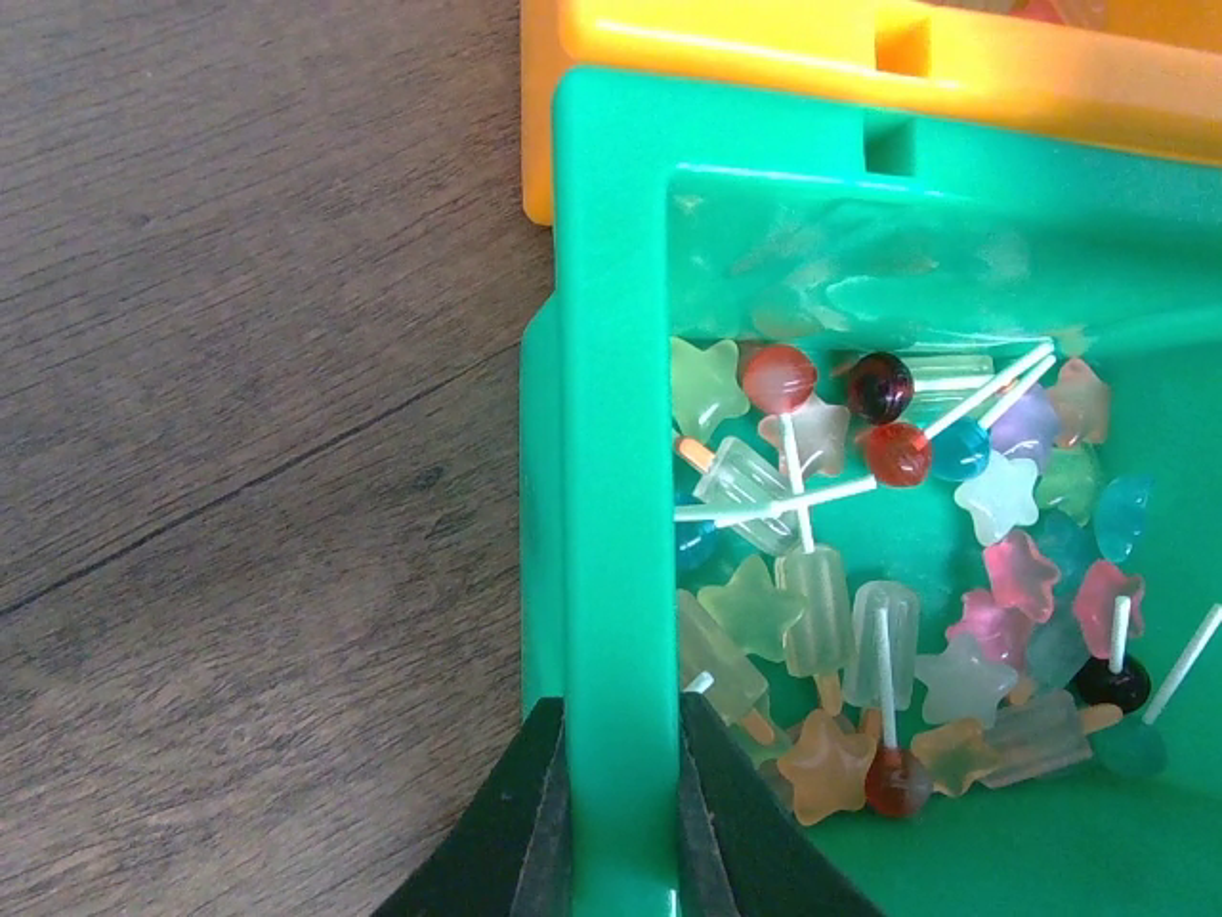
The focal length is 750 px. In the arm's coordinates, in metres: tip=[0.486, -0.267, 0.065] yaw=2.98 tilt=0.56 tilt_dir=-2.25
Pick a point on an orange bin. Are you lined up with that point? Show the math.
Orange bin: at (764, 58)
Spot straight below the gripper: (623, 737)
Offset right in the picture ~ 0.008 m
Offset up in the picture ~ 0.075 m
Picture right, in the arm's axes = (cos(yaw), sin(yaw)) = (cos(2.98), sin(2.98)) = (-0.987, 0.161)
Picture up, in the arm's axes = (-sin(yaw), cos(yaw)) = (-0.161, -0.987)
Move = offset right * picture right + offset up * picture up = 0.008 * (-0.987, 0.161) + 0.075 * (-0.161, -0.987) = (-0.020, -0.073) m
New position = tip + move = (0.486, -0.267) + (-0.020, -0.073) = (0.466, -0.340) m
Distance to move = sqrt((-0.020)**2 + (-0.073)**2) = 0.076 m
Lined up (within 0.02 m)? 0.076 >= 0.02, so no
